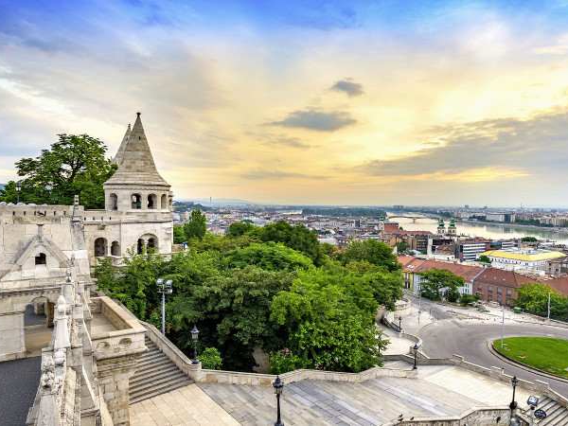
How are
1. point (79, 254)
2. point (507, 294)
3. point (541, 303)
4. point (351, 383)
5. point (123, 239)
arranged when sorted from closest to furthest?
point (79, 254)
point (351, 383)
point (123, 239)
point (541, 303)
point (507, 294)

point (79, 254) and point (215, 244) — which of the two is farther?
point (215, 244)

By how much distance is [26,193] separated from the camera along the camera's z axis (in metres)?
32.7

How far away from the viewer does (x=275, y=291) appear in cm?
2080

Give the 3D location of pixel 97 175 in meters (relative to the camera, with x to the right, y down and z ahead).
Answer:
(-13.97, -2.83, 34.03)

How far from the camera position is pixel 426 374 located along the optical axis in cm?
2387

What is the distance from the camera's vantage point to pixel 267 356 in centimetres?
2190

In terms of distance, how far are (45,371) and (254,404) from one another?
35.0ft

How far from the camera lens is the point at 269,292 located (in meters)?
20.5

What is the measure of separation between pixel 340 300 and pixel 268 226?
841 inches

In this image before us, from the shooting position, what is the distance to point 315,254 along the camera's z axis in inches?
1704

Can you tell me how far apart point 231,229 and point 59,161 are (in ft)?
75.1

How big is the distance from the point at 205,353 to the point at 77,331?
918 cm

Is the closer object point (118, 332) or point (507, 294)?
point (118, 332)

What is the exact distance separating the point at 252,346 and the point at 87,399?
1213 cm

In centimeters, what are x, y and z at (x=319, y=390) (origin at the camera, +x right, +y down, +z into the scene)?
(150, 730, 1733)

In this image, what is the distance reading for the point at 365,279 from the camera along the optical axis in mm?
34474

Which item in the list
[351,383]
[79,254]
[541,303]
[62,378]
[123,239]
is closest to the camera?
[62,378]

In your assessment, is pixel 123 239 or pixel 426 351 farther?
pixel 426 351

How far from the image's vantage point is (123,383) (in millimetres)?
13303

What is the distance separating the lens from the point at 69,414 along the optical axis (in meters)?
6.95

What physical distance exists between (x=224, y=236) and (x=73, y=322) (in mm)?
36689

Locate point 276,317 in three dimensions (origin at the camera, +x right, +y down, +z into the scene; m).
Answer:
(-0.26, 4.70, 19.15)
